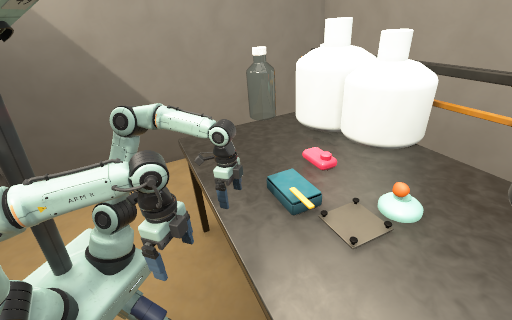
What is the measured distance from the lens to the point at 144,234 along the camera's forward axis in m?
0.512

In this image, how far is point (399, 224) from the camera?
3.047 ft

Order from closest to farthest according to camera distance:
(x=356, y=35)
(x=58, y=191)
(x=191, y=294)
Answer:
(x=58, y=191)
(x=191, y=294)
(x=356, y=35)

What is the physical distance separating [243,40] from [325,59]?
1694 mm

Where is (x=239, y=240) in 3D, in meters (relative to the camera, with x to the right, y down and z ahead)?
(-0.057, 0.278, 0.915)

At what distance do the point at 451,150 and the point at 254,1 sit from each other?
92.46 inches

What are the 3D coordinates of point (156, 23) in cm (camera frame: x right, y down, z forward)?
(-93.1, -127.8, 247.6)

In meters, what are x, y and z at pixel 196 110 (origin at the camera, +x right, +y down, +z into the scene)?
(-0.671, -0.558, 2.983)

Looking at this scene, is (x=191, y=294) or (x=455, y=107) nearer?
(x=455, y=107)

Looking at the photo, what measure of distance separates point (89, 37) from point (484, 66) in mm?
3123

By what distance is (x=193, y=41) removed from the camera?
267.4 cm

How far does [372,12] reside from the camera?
8.399 ft

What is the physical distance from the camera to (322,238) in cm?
89.7

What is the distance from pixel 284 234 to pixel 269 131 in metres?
0.919

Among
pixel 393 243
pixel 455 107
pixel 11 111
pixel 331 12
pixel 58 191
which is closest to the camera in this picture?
pixel 58 191

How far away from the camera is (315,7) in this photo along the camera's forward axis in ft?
10.073

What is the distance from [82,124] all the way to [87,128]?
0.055m

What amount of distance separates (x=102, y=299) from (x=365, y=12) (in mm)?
3056

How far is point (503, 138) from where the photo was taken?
187.2 cm

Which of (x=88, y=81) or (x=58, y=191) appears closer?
(x=58, y=191)

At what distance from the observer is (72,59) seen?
232.3cm

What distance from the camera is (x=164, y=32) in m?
2.534

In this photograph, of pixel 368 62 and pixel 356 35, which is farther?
pixel 356 35
